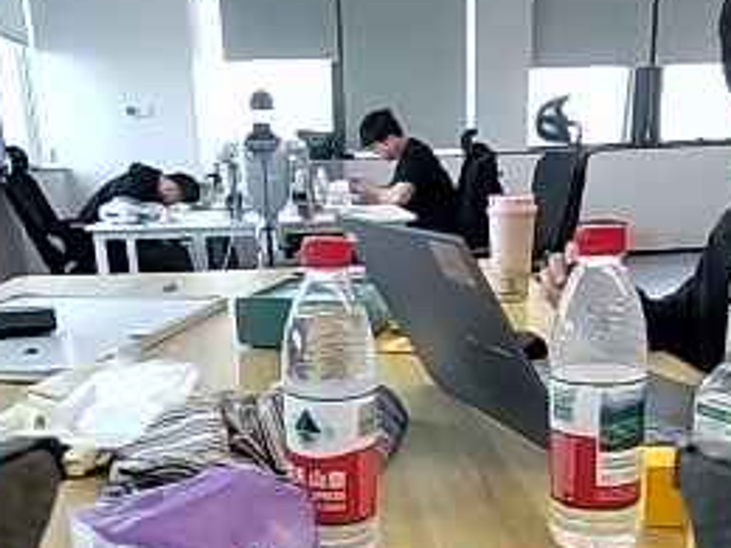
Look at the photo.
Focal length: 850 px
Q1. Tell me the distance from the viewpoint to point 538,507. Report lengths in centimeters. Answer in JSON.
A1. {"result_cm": 65.7}

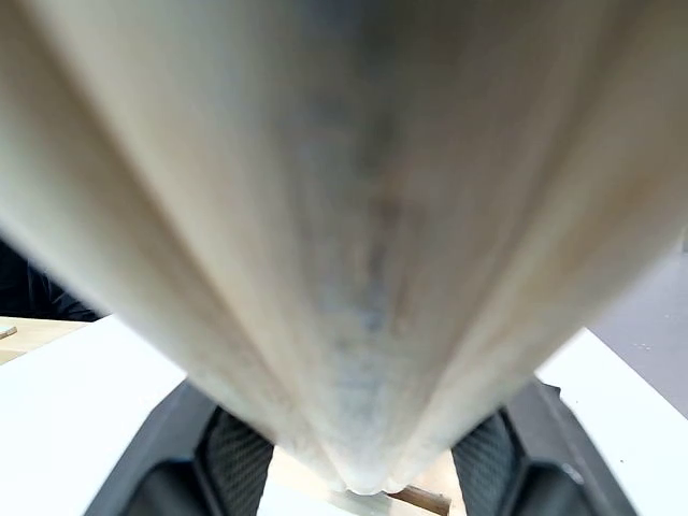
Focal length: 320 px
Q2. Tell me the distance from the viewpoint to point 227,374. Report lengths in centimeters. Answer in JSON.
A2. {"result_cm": 6.0}

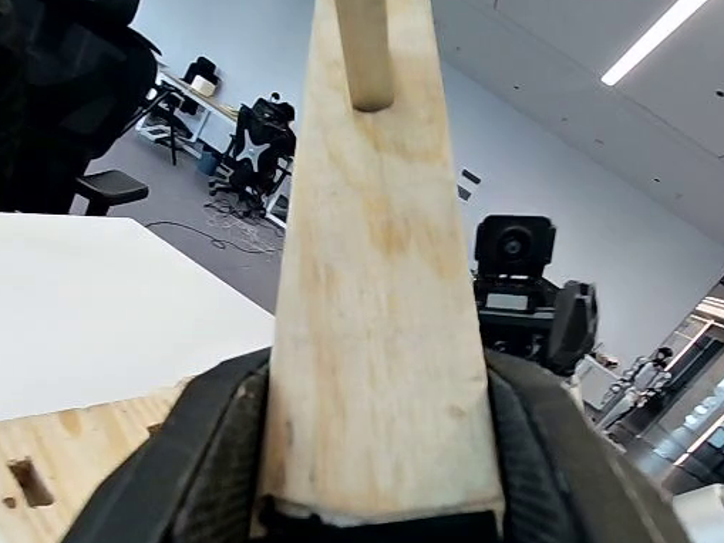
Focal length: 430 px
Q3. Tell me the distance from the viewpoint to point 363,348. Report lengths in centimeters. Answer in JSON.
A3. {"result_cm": 7.8}

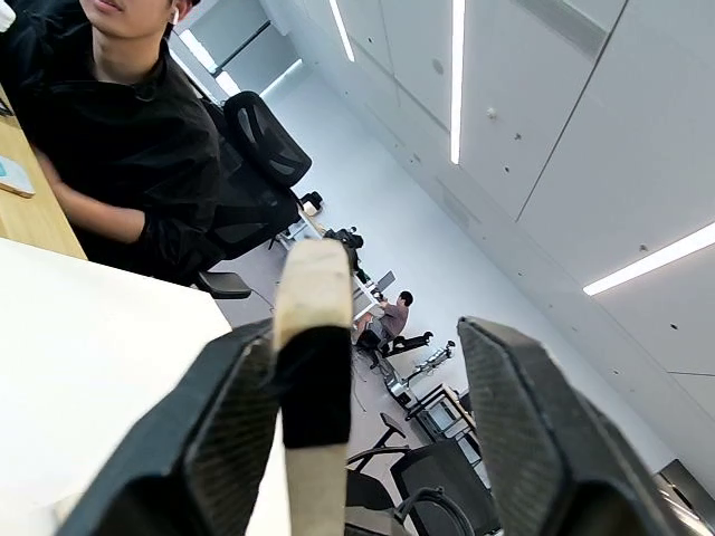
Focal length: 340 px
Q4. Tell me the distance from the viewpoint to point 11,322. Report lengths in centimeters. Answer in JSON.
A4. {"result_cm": 32.4}

